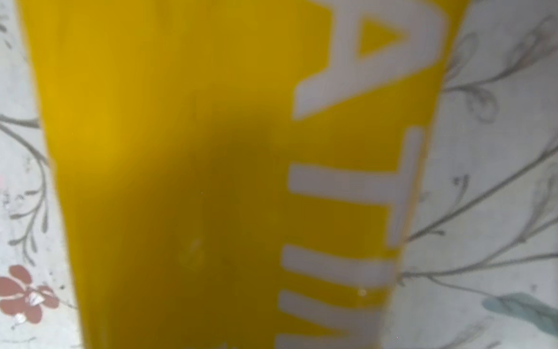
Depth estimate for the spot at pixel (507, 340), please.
About 4.0 in.
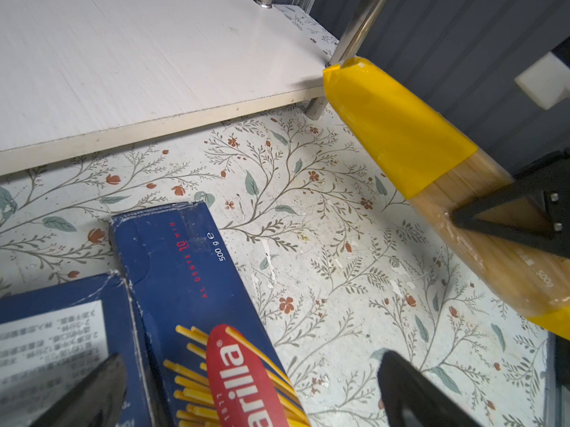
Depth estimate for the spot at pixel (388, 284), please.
About 11.2 in.
